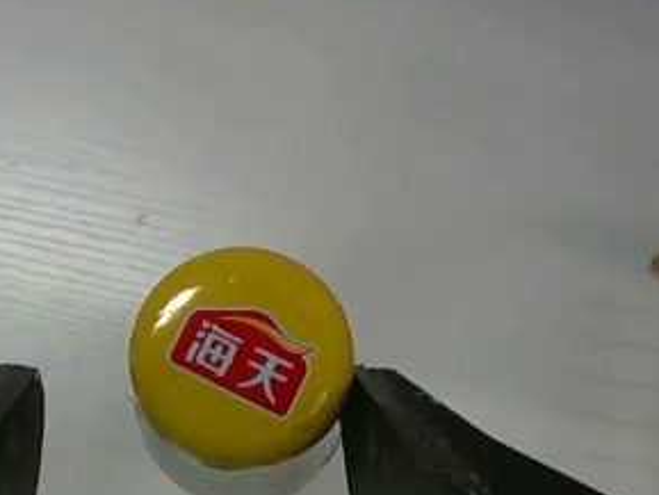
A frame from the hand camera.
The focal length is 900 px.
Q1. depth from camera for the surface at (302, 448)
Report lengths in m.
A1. 0.129 meters

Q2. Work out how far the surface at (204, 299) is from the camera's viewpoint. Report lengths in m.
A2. 0.129 meters

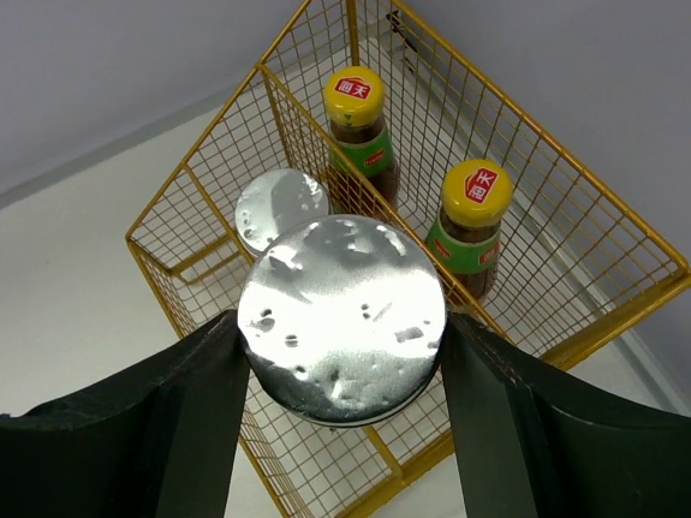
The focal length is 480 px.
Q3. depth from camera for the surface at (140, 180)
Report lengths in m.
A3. 0.518 meters

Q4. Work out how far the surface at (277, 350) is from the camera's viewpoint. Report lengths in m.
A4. 0.125 meters

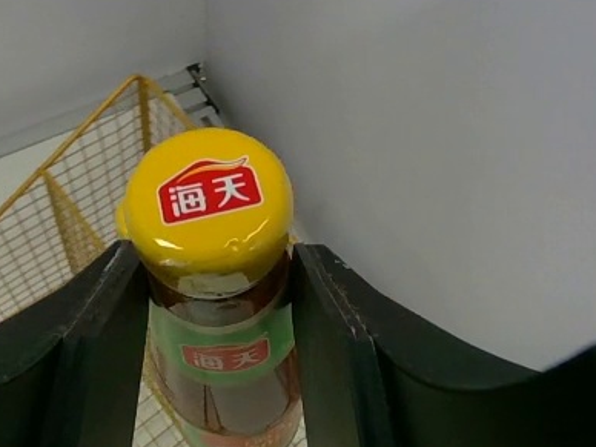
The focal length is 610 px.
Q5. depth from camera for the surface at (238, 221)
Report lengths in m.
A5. 0.110 meters

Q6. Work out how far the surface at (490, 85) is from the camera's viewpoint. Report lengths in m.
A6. 0.354 meters

